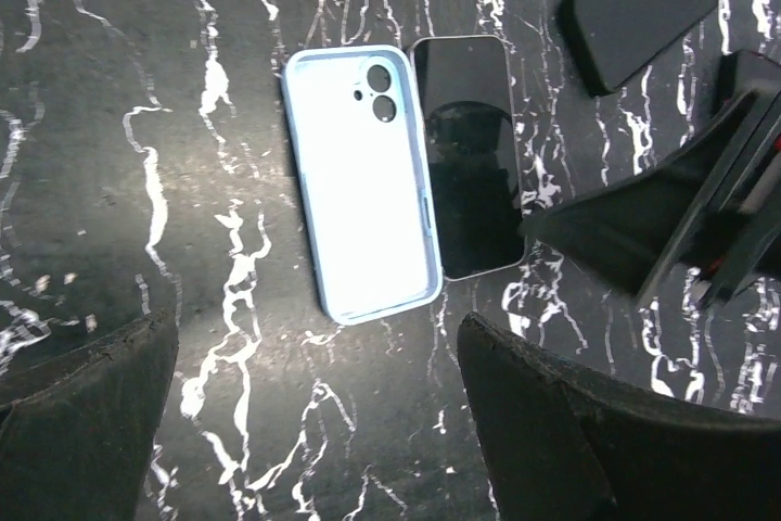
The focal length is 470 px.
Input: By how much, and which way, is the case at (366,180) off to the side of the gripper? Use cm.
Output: right by 2.7
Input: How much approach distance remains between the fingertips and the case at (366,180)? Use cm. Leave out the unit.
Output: 12.9
